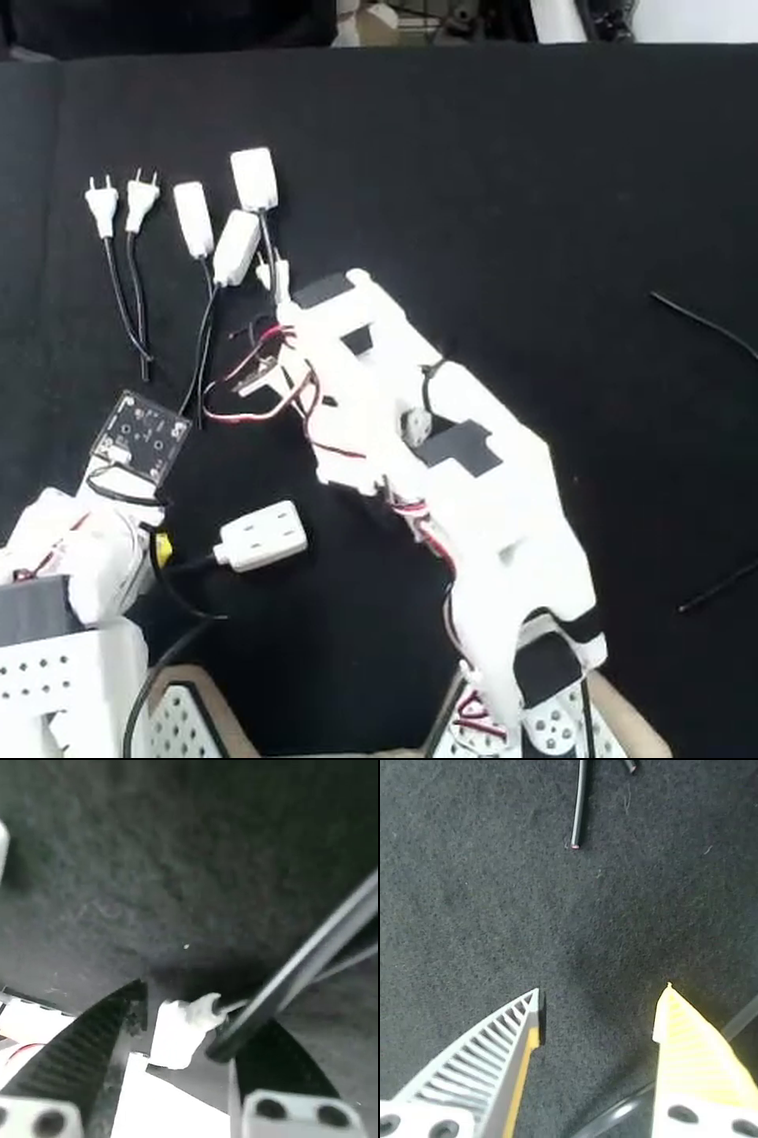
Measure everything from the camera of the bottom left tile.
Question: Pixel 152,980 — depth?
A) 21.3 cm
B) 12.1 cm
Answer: B) 12.1 cm

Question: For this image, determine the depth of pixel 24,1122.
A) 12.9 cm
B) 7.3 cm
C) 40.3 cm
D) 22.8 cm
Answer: B) 7.3 cm

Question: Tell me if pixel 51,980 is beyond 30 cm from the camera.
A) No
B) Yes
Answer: A) No

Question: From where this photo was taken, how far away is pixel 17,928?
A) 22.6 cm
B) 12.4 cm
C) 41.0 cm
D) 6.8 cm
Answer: B) 12.4 cm

